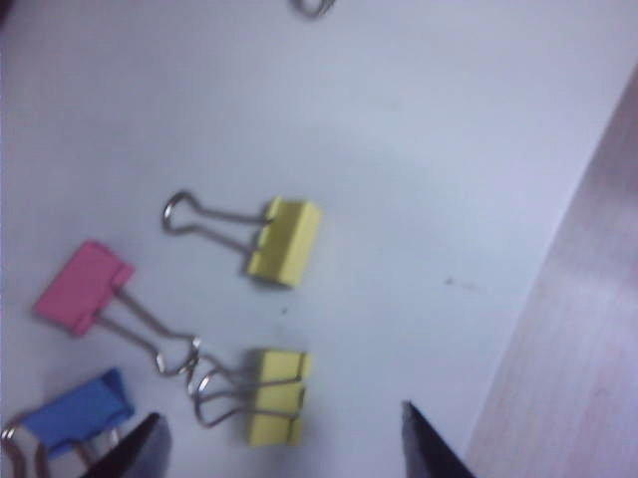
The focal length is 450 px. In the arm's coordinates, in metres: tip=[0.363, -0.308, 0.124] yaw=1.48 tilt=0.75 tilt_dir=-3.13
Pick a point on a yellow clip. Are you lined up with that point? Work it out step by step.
Yellow clip: pixel (284, 244)
Where the gripper would land if lowered straight down: (309, 400)
Offset right in the image ≈ -0.008 m
Offset up in the image ≈ 0.045 m
Image right, in the arm's axes = (cos(yaw), sin(yaw)) = (cos(1.48), sin(1.48)) = (0.091, 0.996)
Image up, in the arm's axes = (-sin(yaw), cos(yaw)) = (-0.996, 0.091)
Move = offset right × image right + offset up × image up = -0.008 × (0.091, 0.996) + 0.045 × (-0.996, 0.091) = (-0.046, -0.004) m
Target = tip + move = (0.363, -0.308) + (-0.046, -0.004) = (0.317, -0.312) m
Length of the move = √((-0.046)² + (-0.004)²) = 0.046 m
Lined up (within 0.02 m)? 0.046 ≥ 0.02, so no
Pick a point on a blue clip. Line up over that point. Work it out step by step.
Blue clip: pixel (94, 407)
Where the gripper would land if lowered straight down: (309, 400)
Offset right in the image ≈ -0.062 m
Offset up in the image ≈ -0.003 m
Image right, in the arm's axes = (cos(yaw), sin(yaw)) = (cos(1.48), sin(1.48)) = (0.091, 0.996)
Image up, in the arm's axes = (-sin(yaw), cos(yaw)) = (-0.996, 0.091)
Move = offset right × image right + offset up × image up = -0.062 × (0.091, 0.996) + (-0.003) × (-0.996, 0.091) = (-0.003, -0.062) m
Target = tip + move = (0.363, -0.308) + (-0.003, -0.062) = (0.360, -0.370) m
Length of the move = √((-0.003)² + (-0.062)²) = 0.062 m
Lined up to begin with (within 0.02 m)? 0.062 ≥ 0.02, so no
